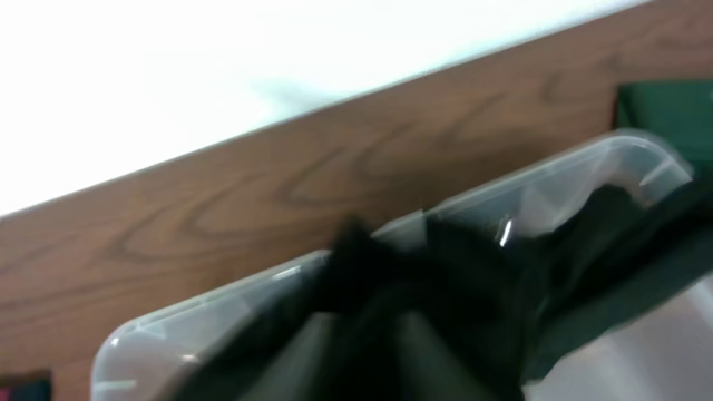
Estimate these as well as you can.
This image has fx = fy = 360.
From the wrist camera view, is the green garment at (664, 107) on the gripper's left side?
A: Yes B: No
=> B
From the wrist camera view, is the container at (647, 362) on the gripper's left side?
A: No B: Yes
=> A
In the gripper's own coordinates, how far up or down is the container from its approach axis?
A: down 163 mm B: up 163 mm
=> A
